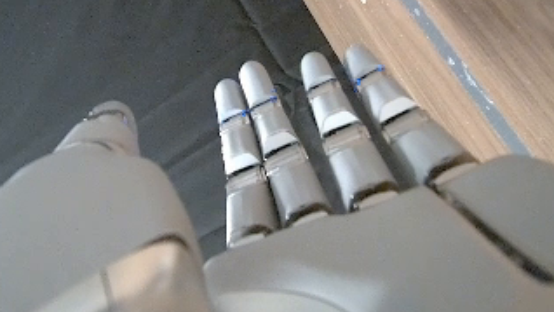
- Judge whether the spot at pixel (x=220, y=11) lies more than 0.9 m away from the camera.
A. No
B. Yes
- A
- Any idea how far the spot at pixel (x=223, y=199) is from the spot at pixel (x=150, y=110)?
A. 0.084 m
B. 0.039 m
C. 0.179 m
D. 0.018 m
- C
- Please report the distance between the lens and the spot at pixel (x=98, y=98).
A. 0.312 m
B. 0.160 m
C. 0.607 m
D. 0.082 m
- C
- Which is closer: the spot at pixel (x=471, y=25), the spot at pixel (x=150, y=110)?
A. the spot at pixel (x=150, y=110)
B. the spot at pixel (x=471, y=25)
- B
- Of the spot at pixel (x=506, y=150) and the spot at pixel (x=223, y=199), which lies nearer to the camera?
A. the spot at pixel (x=506, y=150)
B. the spot at pixel (x=223, y=199)
- A
- Camera distance of the spot at pixel (x=40, y=77)?
A. 0.642 m
B. 1.193 m
- A
